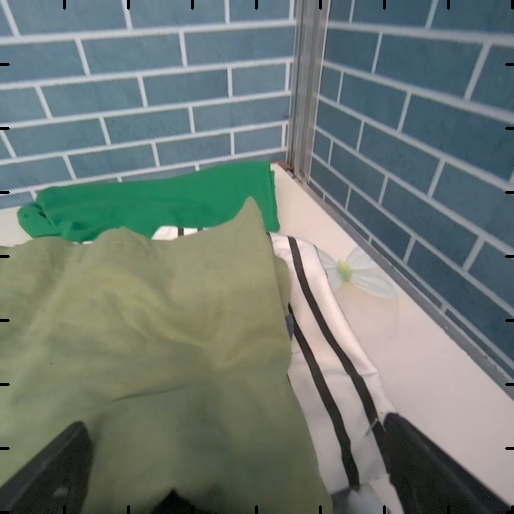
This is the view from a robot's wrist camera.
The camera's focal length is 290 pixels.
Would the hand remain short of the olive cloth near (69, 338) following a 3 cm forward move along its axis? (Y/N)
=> Y
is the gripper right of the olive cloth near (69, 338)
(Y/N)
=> Y
